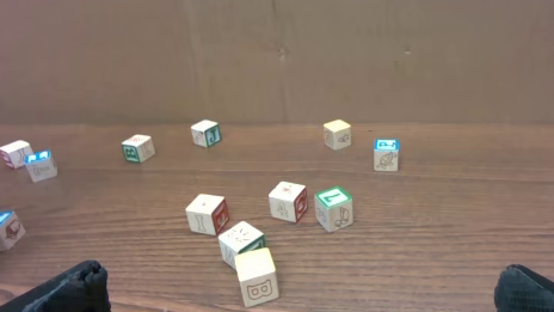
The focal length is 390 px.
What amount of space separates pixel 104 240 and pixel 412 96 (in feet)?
1.489

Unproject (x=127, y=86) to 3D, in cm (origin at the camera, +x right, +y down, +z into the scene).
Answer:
(-26.4, -12.4, 70.7)

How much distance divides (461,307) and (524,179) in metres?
0.216

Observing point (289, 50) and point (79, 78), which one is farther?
point (79, 78)

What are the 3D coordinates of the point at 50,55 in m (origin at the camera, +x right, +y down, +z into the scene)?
(-0.407, -0.182, 0.729)

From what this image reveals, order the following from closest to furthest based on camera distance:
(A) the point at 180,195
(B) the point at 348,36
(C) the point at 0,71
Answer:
1. (A) the point at 180,195
2. (B) the point at 348,36
3. (C) the point at 0,71

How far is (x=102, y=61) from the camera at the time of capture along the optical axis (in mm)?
699

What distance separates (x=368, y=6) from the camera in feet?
1.748

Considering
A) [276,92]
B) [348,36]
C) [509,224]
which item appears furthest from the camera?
[276,92]

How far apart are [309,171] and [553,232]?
0.274 meters

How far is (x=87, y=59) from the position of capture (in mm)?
705

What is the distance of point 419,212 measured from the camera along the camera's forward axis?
400 millimetres

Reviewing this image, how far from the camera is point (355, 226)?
1.295 feet

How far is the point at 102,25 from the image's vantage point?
26.17 inches

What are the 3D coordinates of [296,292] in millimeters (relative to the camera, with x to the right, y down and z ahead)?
(17, 114, 330)

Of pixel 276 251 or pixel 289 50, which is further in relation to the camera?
pixel 289 50

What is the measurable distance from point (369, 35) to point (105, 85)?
1.565 ft

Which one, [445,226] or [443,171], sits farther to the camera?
[443,171]

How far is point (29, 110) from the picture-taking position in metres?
0.810

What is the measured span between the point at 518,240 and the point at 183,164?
423 mm

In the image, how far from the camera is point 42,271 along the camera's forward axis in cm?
39.7

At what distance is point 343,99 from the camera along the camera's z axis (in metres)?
0.607

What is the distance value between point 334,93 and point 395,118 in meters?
0.105
